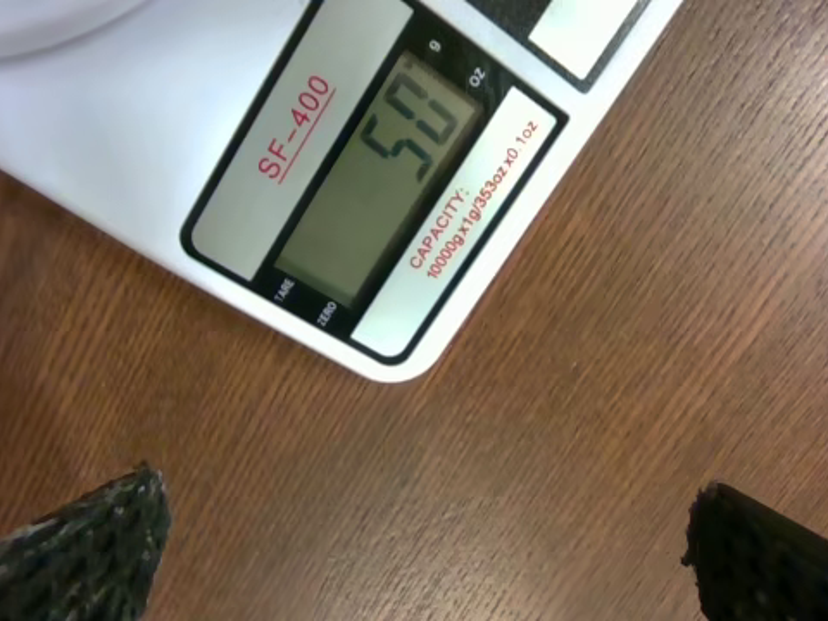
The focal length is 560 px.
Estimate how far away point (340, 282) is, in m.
0.123
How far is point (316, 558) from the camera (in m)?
0.159
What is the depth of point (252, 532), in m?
0.156
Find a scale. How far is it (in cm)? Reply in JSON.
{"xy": [318, 147], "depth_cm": 11.5}
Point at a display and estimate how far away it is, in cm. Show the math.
Position in the image: (409, 135)
Edges: (318, 288), (444, 82)
Size in pixels = sqrt((444 - 318)^2 + (288 - 82)^2) = 241 px
Physical size: about 5.1 cm
Depth = focal length * physical size / size in pixels = 560 * 5.1 / 241 = 11.9 cm
